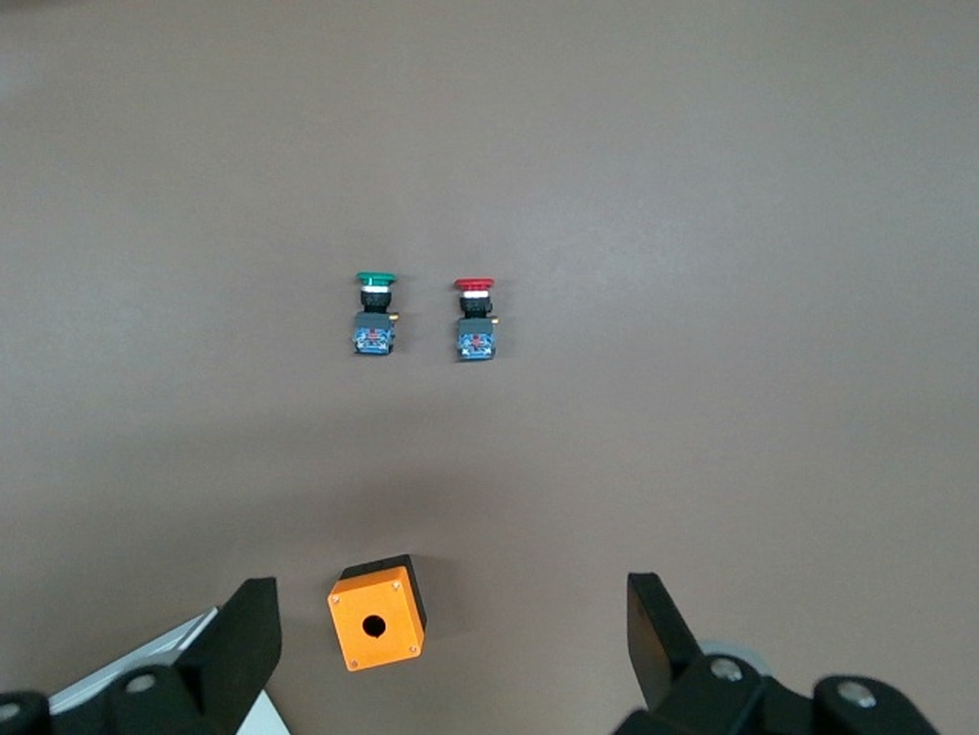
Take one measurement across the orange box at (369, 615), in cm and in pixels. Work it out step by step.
True size ≈ 8.2 cm
Edge pixels: (334, 624), (420, 603)
Size in the image = √((420 - 334)² + (624 - 603)²) = 89 px
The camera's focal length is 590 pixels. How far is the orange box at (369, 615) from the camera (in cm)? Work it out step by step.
Distance = focal length × true size / size in the image = 590 × 8.2 / 89 = 54.4 cm
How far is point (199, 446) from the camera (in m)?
0.60
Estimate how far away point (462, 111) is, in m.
0.57
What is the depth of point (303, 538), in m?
0.61
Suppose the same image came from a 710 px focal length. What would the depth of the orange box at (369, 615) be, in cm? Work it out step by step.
Distance = focal length × true size / size in the image = 710 × 8.2 / 89 = 65.4 cm
